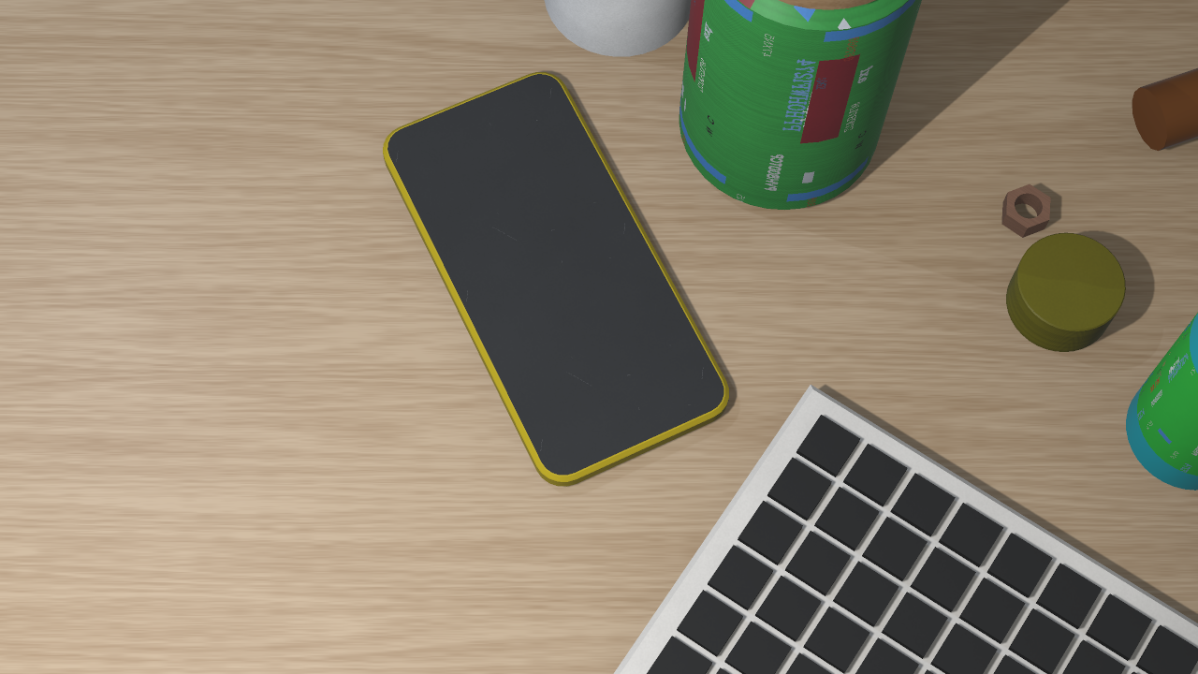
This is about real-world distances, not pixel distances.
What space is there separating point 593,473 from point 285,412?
11.3 centimetres

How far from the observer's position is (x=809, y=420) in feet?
2.18

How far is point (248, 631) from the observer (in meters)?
0.65

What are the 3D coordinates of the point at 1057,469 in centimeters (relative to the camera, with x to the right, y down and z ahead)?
(16.3, 4.7, 67.2)

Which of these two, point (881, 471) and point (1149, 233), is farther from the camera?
point (1149, 233)

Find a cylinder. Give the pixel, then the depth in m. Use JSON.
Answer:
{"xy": [1065, 292], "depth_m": 0.677}

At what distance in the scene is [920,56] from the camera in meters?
0.74

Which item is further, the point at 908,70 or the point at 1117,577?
the point at 908,70

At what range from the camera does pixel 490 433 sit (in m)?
0.68

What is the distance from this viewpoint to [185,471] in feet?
2.19

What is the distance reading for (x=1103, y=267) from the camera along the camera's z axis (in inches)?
26.81

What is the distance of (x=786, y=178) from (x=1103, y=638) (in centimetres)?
19.3

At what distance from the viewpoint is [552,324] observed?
68.2cm

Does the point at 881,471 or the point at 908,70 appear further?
the point at 908,70

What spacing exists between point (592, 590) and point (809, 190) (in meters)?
0.17

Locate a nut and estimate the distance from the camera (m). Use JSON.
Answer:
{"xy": [1030, 199], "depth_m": 0.709}

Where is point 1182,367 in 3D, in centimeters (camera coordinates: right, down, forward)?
(19.0, 1.0, 61.6)

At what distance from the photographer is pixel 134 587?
0.65 m

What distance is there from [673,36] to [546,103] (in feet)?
0.20
